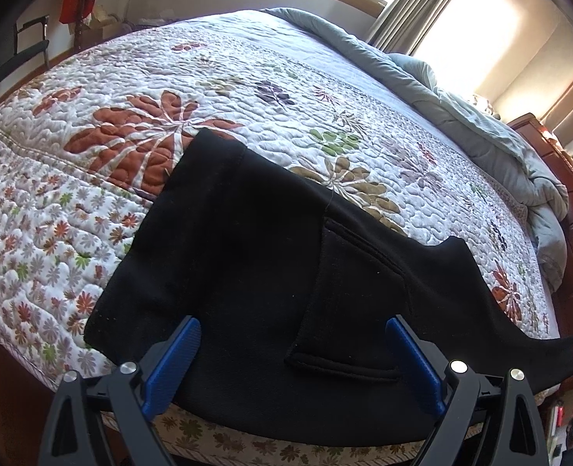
**Is the gap between the camera and the back pocket smaller than 9.6 cm? Write 1 for yes and 0 for no.**
0

**At which pixel can you see the rumpled grey-blue duvet, and how far away, in centimetres?**
(468, 114), 70.8 cm

**For the log: distance between the surface at (443, 115) and the surface at (239, 326)? In centimetres, please. Tell me briefly.**
Best guess: 107.3 cm.

**What's the range from the camera to the floral quilt at (216, 83)? In centimetres, please. Tell me briefly.**
The floral quilt at (216, 83) sits about 28.2 cm away.

